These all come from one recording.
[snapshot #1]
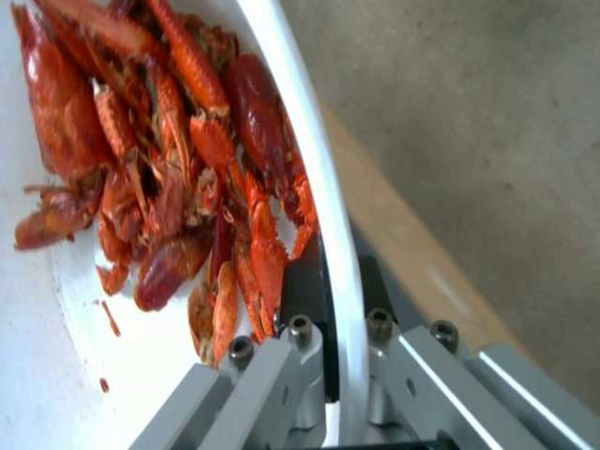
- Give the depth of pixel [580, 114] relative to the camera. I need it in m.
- Approximately 0.673 m.
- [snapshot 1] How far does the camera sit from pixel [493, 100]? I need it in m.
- Approximately 0.747 m.
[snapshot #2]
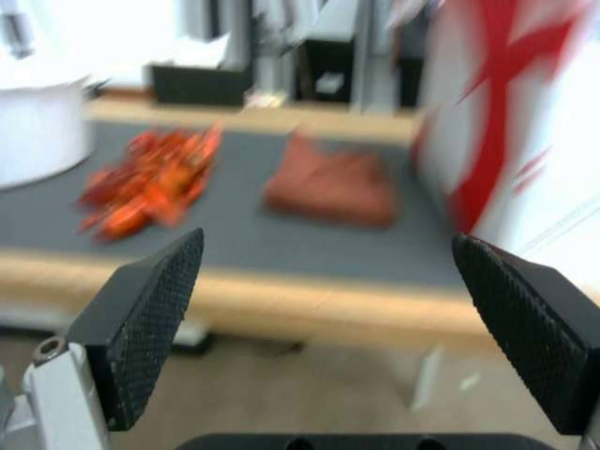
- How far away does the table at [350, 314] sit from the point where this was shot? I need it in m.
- Approximately 0.239 m.
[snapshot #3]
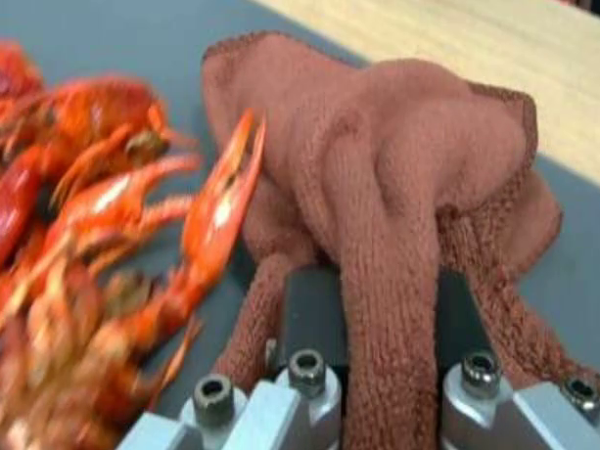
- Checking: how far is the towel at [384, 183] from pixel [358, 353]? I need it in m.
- Approximately 0.036 m.
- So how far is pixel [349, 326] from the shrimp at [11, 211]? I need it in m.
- Approximately 0.105 m.
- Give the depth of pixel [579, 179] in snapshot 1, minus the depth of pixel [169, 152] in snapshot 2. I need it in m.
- 0.278 m.
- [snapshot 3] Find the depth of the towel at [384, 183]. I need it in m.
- Approximately 0.118 m.
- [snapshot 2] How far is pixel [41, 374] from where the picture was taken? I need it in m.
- Approximately 0.061 m.
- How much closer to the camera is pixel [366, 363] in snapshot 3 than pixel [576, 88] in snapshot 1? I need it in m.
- 0.577 m.
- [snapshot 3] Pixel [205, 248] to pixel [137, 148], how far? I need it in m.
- Approximately 0.045 m.
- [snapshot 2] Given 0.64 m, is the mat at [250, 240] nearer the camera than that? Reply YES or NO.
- YES.
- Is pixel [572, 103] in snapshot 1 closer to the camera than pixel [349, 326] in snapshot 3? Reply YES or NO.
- NO.
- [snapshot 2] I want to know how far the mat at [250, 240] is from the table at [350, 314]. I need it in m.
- Approximately 0.120 m.
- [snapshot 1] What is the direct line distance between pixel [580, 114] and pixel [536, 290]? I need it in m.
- Approximately 0.317 m.
